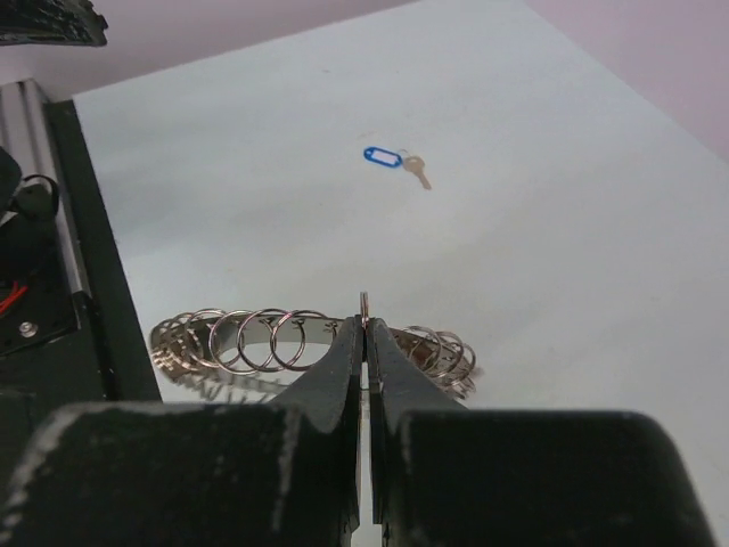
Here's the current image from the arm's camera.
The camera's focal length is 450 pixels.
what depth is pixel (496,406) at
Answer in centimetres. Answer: 39.0 cm
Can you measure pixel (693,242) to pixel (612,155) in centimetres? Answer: 14.1 cm
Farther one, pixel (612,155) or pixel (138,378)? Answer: pixel (612,155)
